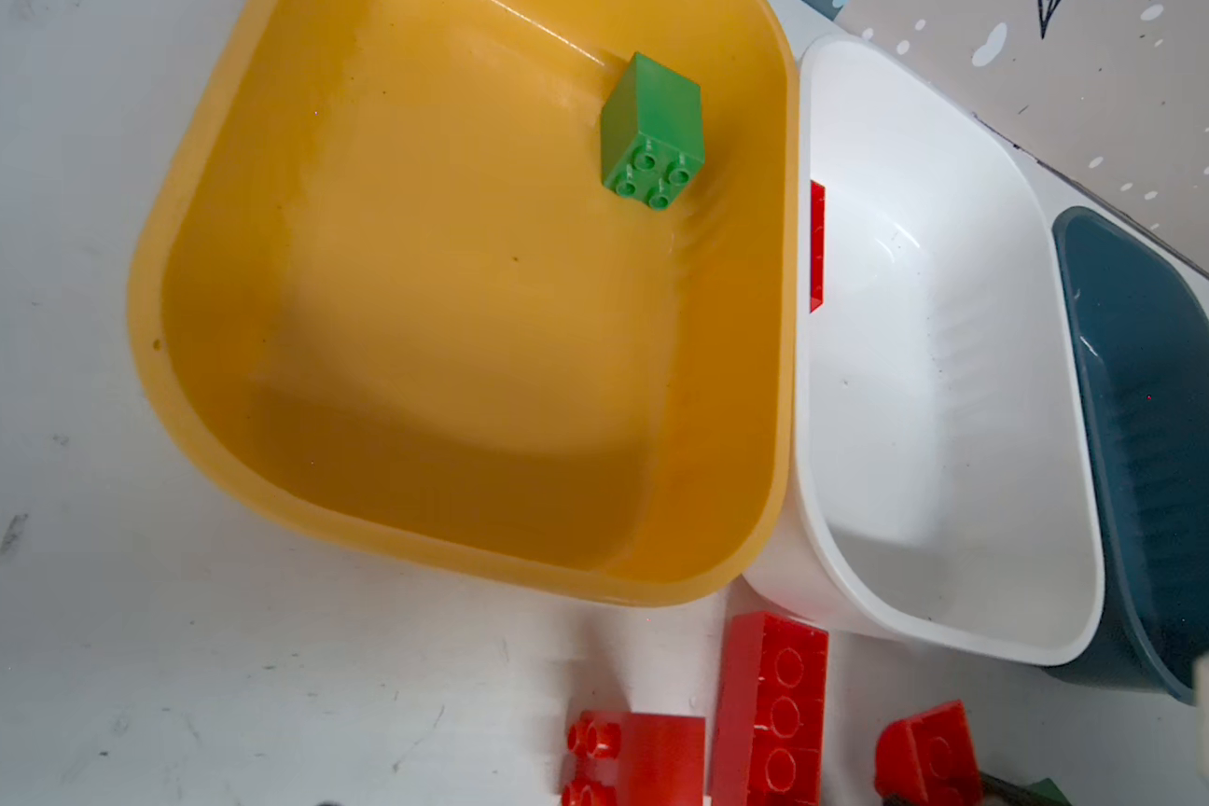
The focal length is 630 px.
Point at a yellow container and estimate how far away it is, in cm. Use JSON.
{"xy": [442, 313], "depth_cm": 21.8}
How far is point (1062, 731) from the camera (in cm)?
32.4
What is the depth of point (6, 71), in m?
0.178
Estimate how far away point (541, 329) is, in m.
0.235
